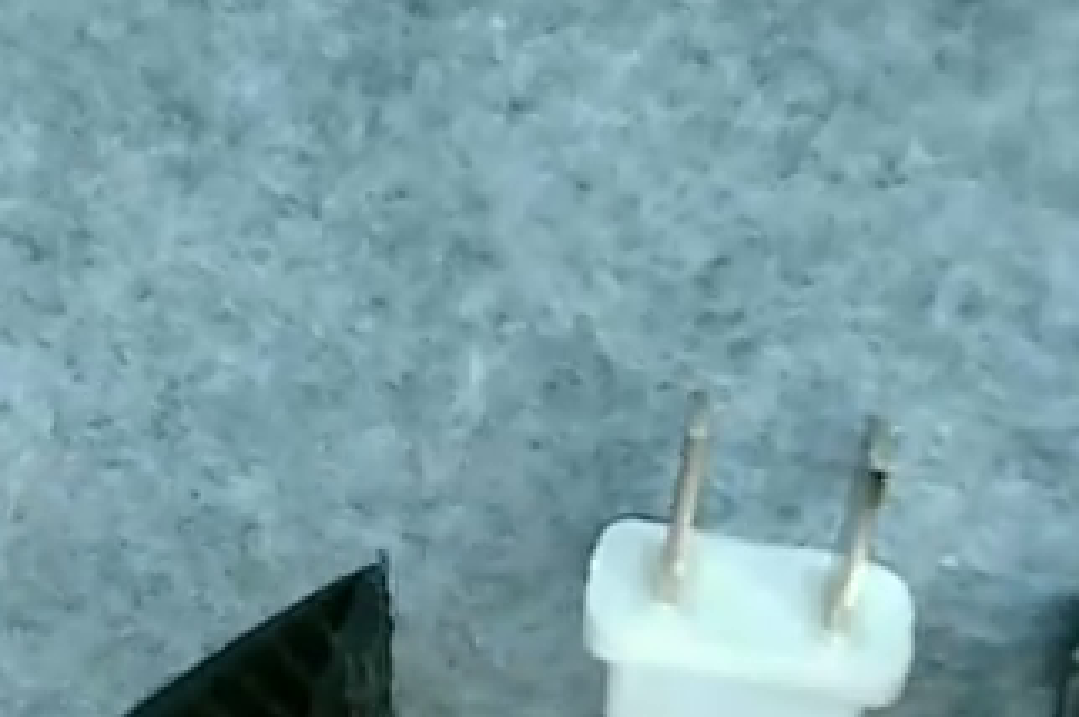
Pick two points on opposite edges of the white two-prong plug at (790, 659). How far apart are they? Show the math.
Actual span ~ 2.3 cm
Endpoints: (609, 686), (914, 642)
Span in the image = sqrt((914 - 609)**2 + (686 - 642)**2) = 308 px
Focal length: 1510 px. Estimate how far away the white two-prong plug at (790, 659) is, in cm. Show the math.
Distance = focal length * actual span / span in the image = 1510 * 2.3 / 308 = 11.3 cm
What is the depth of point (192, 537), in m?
0.134
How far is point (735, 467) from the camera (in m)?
0.113
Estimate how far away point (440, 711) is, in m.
0.138
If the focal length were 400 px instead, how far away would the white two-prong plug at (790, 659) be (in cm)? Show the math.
Distance = focal length * actual span / span in the image = 400 * 2.3 / 308 = 3.0 cm
